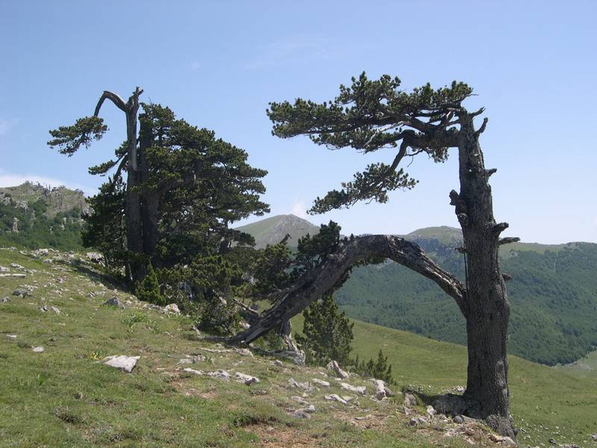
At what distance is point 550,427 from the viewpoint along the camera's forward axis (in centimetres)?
3055

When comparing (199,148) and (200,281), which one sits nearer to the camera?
(200,281)

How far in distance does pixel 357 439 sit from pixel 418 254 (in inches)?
328

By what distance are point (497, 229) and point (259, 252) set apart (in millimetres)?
14826

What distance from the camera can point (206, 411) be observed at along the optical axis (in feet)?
28.2

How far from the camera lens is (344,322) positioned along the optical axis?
36.2m

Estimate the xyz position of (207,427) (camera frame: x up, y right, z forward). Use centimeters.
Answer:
(-351, -158, 794)

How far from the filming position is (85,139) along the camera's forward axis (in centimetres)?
2748

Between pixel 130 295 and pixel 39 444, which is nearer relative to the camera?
pixel 39 444

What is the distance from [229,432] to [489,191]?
36.7 feet

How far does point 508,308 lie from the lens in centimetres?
1385

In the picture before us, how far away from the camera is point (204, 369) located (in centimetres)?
1148

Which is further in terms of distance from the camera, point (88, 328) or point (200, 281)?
point (200, 281)

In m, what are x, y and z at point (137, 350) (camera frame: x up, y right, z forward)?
(-3.43, -4.37, 12.47)

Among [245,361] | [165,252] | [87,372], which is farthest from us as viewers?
[165,252]

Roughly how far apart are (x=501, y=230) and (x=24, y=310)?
14897 mm

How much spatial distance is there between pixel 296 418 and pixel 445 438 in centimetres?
290

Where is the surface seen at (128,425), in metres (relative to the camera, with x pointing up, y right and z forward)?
(-3.27, -2.75, 7.43)

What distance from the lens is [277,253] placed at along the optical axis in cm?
1869

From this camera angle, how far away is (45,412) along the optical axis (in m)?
7.43

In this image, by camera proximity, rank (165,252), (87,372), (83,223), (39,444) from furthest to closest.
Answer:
(83,223)
(165,252)
(87,372)
(39,444)

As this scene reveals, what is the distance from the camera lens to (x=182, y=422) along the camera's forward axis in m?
8.00

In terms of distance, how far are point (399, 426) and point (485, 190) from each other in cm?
863
